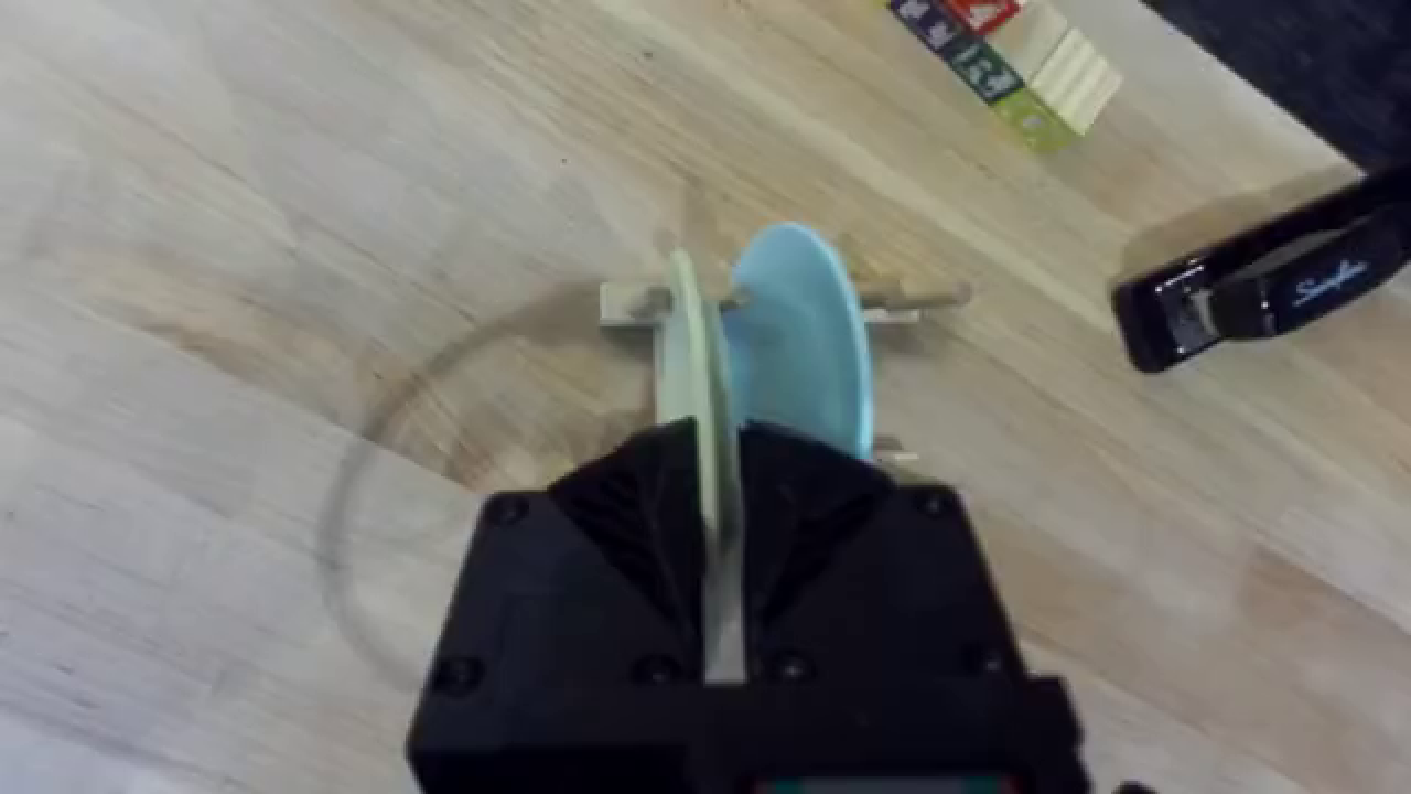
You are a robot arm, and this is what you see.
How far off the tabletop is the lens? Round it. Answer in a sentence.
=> The camera is at 12 inches.
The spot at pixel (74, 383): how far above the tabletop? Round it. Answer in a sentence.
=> Its height is 0 inches.
